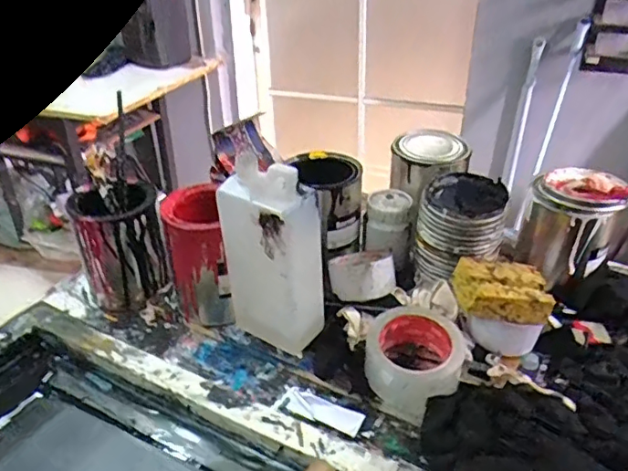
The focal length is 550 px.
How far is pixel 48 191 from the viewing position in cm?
214.9

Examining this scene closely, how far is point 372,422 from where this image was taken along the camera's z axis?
0.569 metres

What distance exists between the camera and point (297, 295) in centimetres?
59.4

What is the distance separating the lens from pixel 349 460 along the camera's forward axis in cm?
47.6

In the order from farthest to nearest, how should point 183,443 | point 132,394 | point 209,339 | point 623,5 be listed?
1. point 623,5
2. point 209,339
3. point 132,394
4. point 183,443

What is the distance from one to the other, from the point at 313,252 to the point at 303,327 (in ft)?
0.300

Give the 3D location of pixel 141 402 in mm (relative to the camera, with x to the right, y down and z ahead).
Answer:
(-184, 178, 580)

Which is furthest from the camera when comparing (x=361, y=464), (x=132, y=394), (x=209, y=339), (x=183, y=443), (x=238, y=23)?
(x=238, y=23)

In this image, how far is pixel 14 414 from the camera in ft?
1.881

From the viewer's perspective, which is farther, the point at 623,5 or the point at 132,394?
the point at 623,5

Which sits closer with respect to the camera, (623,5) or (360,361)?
(360,361)

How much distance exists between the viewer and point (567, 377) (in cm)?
59.6

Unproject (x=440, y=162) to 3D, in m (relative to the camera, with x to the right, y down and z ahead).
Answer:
(0.171, -0.098, 0.739)

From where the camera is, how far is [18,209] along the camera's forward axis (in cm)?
205.3

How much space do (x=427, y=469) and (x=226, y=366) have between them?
0.253m

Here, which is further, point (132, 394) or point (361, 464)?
point (132, 394)

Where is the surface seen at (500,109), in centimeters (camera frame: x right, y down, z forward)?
(64.5, -43.4, 188.9)

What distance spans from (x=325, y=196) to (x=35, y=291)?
5.585 ft

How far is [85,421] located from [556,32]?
1.661 meters

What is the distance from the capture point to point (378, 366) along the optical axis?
56.5cm

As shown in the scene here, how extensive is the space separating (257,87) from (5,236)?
1.331m

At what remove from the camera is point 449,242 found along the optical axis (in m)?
0.664

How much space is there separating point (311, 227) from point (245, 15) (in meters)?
1.865
